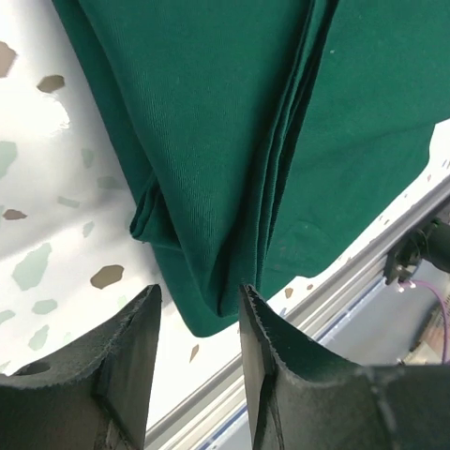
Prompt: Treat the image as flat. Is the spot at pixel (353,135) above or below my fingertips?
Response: The spot at pixel (353,135) appears above the fingertips in the image.

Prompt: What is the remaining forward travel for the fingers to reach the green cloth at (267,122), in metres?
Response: That'd be 0.052 metres.

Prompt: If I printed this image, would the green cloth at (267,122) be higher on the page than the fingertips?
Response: Yes.

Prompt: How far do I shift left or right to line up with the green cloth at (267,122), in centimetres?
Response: 2.8 centimetres to the right.

